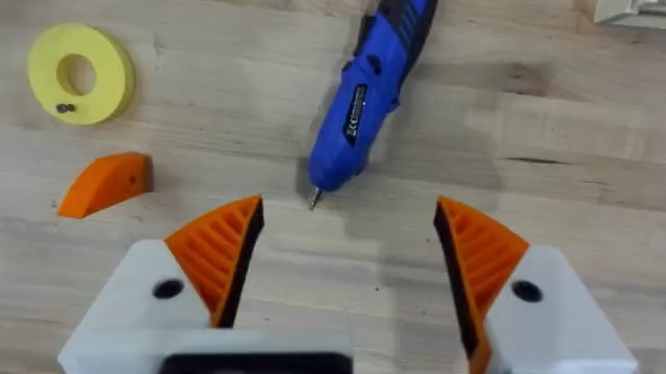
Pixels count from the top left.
The true width of the small orange block is 4 centimetres.
The estimated length of the small orange block is 9 centimetres.
The small orange block has a depth from the camera of 31 centimetres.
Taking depth into account, the blue screwdriver at (358, 99) and the small orange block at (104, 184) are 22 centimetres apart.
